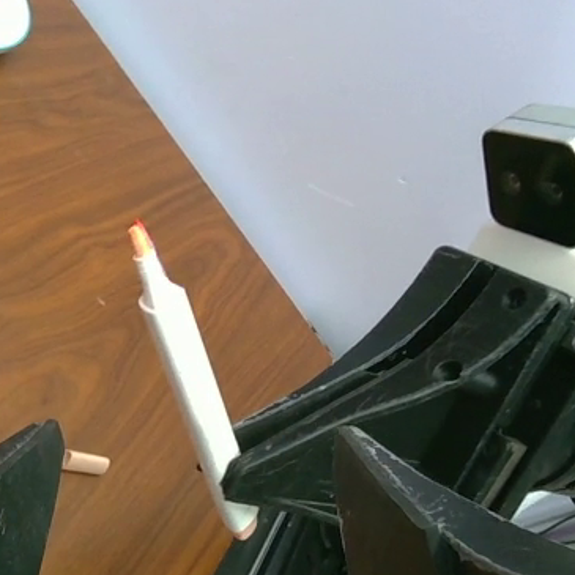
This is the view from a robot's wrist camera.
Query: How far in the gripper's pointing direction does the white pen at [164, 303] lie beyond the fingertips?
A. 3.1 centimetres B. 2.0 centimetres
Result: A.
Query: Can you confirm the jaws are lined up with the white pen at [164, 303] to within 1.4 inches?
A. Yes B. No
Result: A.
